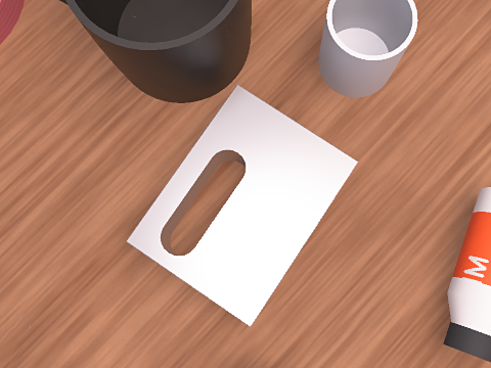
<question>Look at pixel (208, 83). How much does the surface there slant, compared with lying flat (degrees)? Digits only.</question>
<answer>87</answer>
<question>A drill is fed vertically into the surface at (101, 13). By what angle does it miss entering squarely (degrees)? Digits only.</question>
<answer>88</answer>
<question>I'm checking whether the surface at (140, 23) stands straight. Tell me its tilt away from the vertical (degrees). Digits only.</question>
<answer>90</answer>
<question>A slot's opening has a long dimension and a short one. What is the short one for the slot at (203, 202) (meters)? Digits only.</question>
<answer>0.02</answer>
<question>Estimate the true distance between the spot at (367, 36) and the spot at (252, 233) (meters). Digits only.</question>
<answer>0.15</answer>
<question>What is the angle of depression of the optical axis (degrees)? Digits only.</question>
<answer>80</answer>
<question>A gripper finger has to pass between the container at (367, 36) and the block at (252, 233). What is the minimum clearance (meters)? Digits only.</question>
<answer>0.04</answer>
